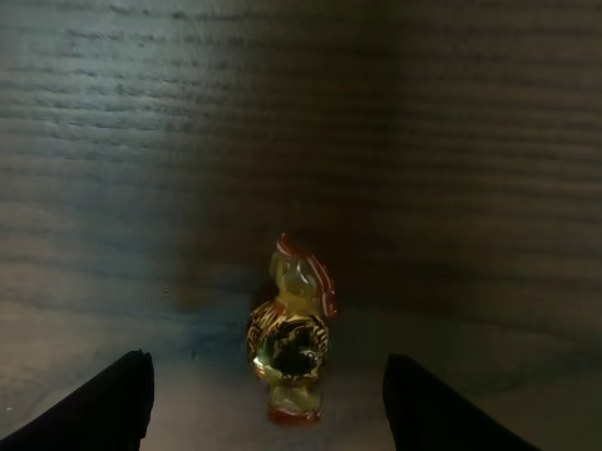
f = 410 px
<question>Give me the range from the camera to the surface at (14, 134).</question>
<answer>The z-distance from the camera to the surface at (14, 134) is 9.4 cm.</answer>
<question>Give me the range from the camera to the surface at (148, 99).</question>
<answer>The z-distance from the camera to the surface at (148, 99) is 9.5 cm.</answer>
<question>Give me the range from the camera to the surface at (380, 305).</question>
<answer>The z-distance from the camera to the surface at (380, 305) is 11.7 cm.</answer>
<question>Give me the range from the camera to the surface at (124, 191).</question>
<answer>The z-distance from the camera to the surface at (124, 191) is 10.1 cm.</answer>
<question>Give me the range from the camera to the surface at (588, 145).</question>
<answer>The z-distance from the camera to the surface at (588, 145) is 10.8 cm.</answer>
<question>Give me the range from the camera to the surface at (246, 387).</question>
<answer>The z-distance from the camera to the surface at (246, 387) is 12.2 cm.</answer>
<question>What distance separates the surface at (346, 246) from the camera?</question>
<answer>In this image, the depth of the surface at (346, 246) is roughly 11.1 cm.</answer>
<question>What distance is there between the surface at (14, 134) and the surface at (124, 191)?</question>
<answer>The estimated distance from the surface at (124, 191) to the surface at (14, 134) is 2.9 cm.</answer>
